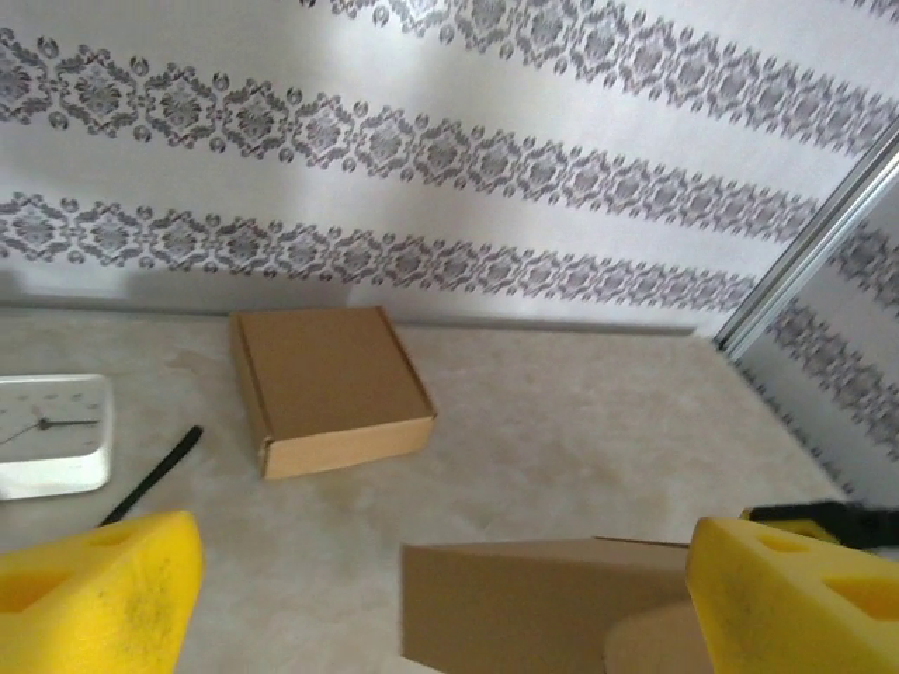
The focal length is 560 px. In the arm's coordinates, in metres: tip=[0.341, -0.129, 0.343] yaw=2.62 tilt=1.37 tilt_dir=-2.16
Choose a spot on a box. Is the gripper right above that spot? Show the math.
Box: pixel (335, 396)
Going straight down, the gripper lands: below the image
Gap right in the image ≈ -0.010 m
Gap up in the image ≈ 0.293 m
Image right, in the arm's axes = (cos(yaw), sin(yaw)) = (cos(2.62), sin(2.62)) = (-0.867, 0.498)
Image up, in the arm's axes = (-sin(yaw), cos(yaw)) = (-0.498, -0.867)
Move = gap right × image right + gap up × image up = -0.010 × (-0.867, 0.498) + 0.293 × (-0.498, -0.867) = (-0.137, -0.259) m
Goal = tip + move = (0.341, -0.129) + (-0.137, -0.259) = (0.204, -0.388) m
Length of the move = √((-0.137)² + (-0.259)²) = 0.293 m
Lined up (within 0.02 m)? 0.293 ≥ 0.02, so no
